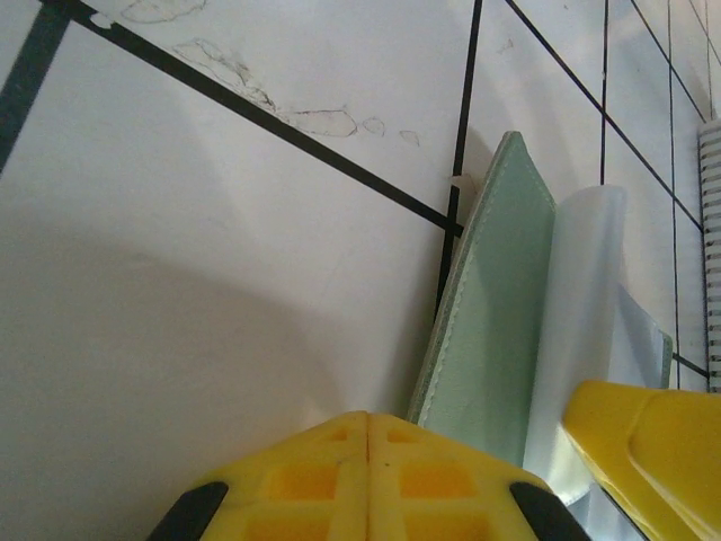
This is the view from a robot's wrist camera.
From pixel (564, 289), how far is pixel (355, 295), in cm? 6.9 centimeters or so.
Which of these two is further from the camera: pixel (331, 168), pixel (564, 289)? Pixel (564, 289) is the more distant one.
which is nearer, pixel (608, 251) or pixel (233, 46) Pixel (233, 46) is closer.
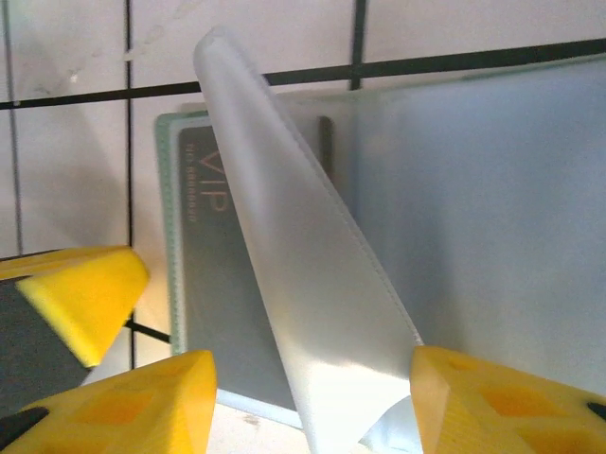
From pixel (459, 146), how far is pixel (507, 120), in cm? 1.1 centimeters or so.
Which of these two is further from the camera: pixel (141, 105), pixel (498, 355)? Pixel (141, 105) is the more distant one.
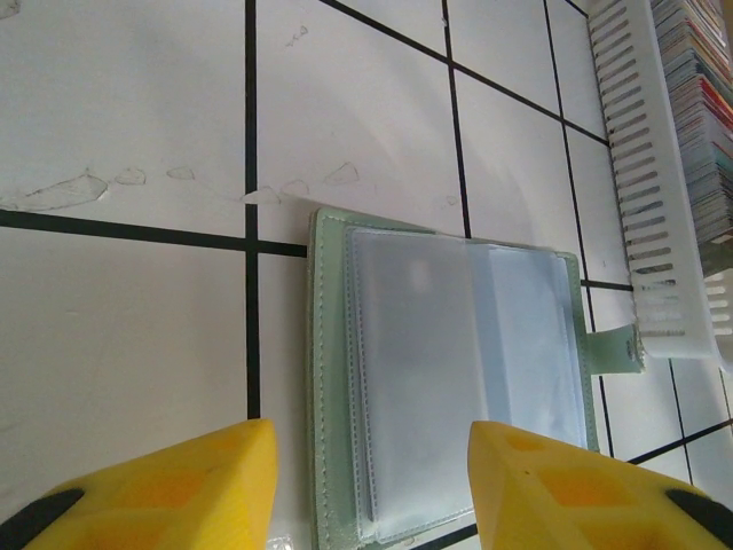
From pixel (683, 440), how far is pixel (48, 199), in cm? 36.3 centimeters or so.
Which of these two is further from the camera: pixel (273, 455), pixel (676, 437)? Pixel (676, 437) is the more distant one.
